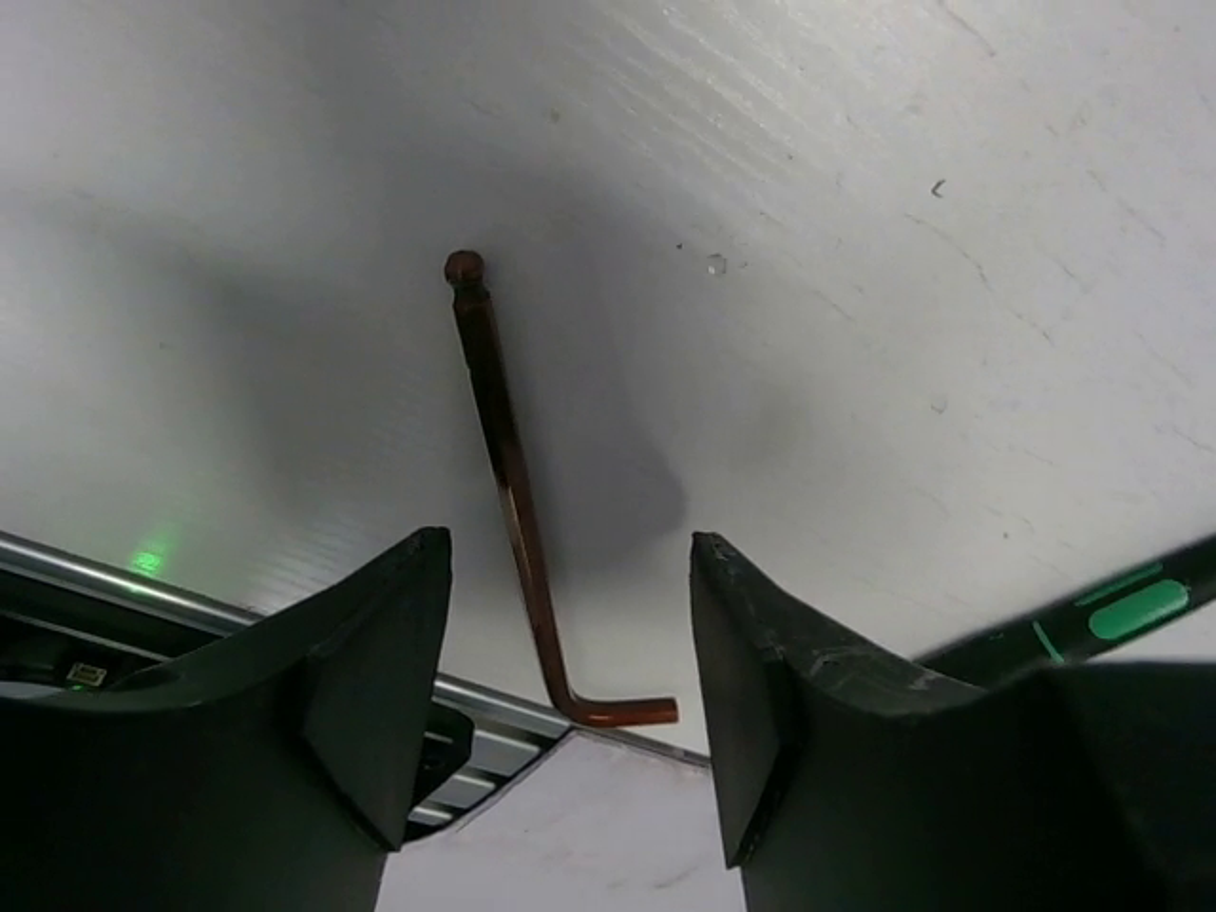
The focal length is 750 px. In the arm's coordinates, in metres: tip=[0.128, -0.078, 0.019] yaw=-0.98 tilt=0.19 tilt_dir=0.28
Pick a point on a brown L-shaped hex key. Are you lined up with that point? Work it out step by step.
Brown L-shaped hex key: pixel (466, 266)
Spot straight below the gripper: (565, 504)
Gap right in the image ≈ -0.014 m
Gap up in the image ≈ 0.056 m
Image right, in the arm's axes = (cos(yaw), sin(yaw)) = (cos(-0.98), sin(-0.98)) = (0.557, -0.830)
Image up, in the arm's axes = (-sin(yaw), cos(yaw)) = (0.830, 0.557)
Move = gap right × image right + gap up × image up = -0.014 × (0.557, -0.830) + 0.056 × (0.830, 0.557) = (0.039, 0.043) m
Target = tip + move = (0.128, -0.078) + (0.039, 0.043) = (0.167, -0.035) m
Length of the move = √(0.039² + 0.043²) = 0.058 m
Lined up (within 0.02 m)? 0.058 ≥ 0.02, so no
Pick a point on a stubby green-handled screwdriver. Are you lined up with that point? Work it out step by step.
Stubby green-handled screwdriver: pixel (1078, 627)
Spot straight below the gripper: (565, 504)
Gap right in the image ≈ 0.123 m
Gap up in the image ≈ -0.037 m
Image right, in the arm's axes = (cos(yaw), sin(yaw)) = (cos(-0.98), sin(-0.98)) = (0.557, -0.830)
Image up, in the arm's axes = (-sin(yaw), cos(yaw)) = (0.830, 0.557)
Move = gap right × image right + gap up × image up = 0.123 × (0.557, -0.830) + (-0.037) × (0.830, 0.557) = (0.038, -0.123) m
Target = tip + move = (0.128, -0.078) + (0.038, -0.123) = (0.166, -0.201) m
Length of the move = √(0.038² + (-0.123)²) = 0.129 m
Lined up (within 0.02 m)? 0.129 ≥ 0.02, so no
